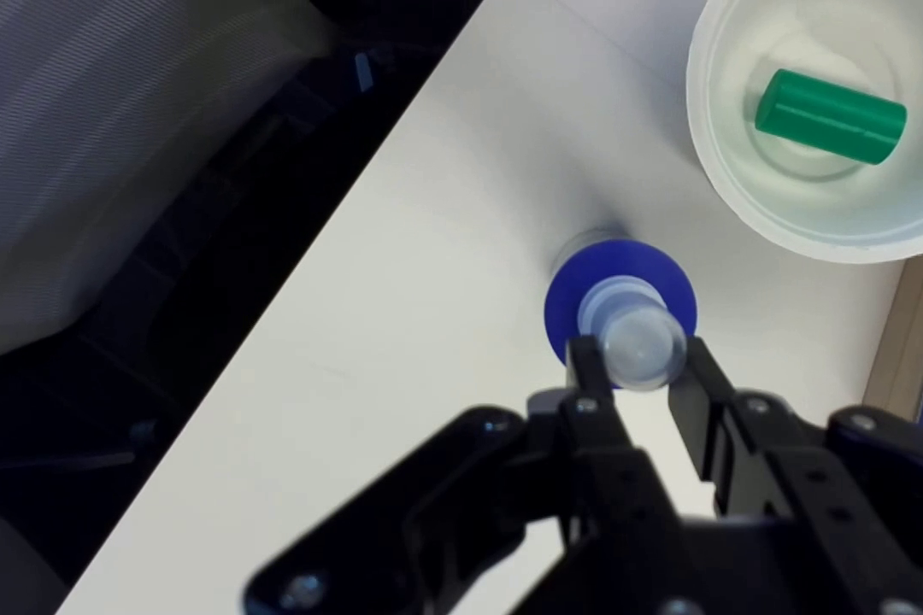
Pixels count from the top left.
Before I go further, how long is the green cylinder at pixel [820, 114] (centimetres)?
6.6 centimeters.
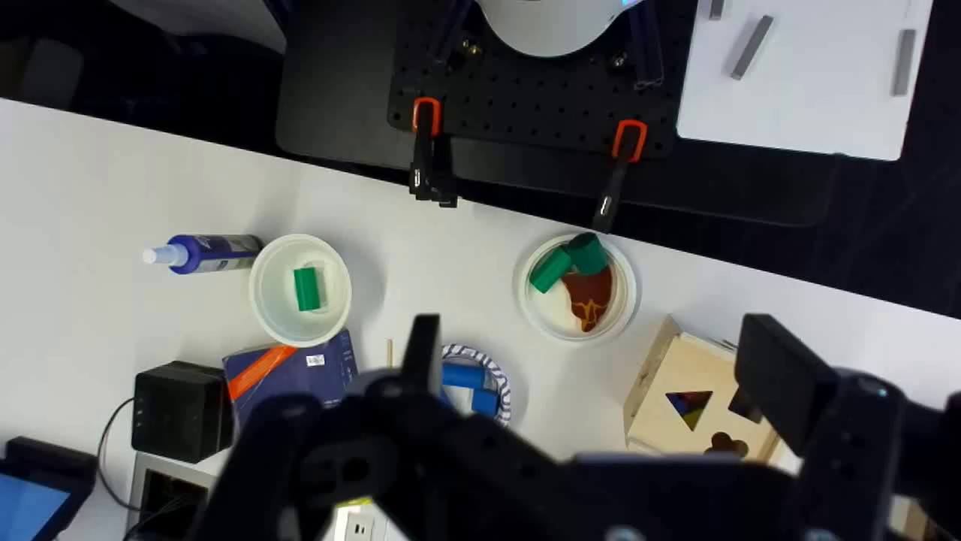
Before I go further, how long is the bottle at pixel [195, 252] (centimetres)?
15.3 centimeters.
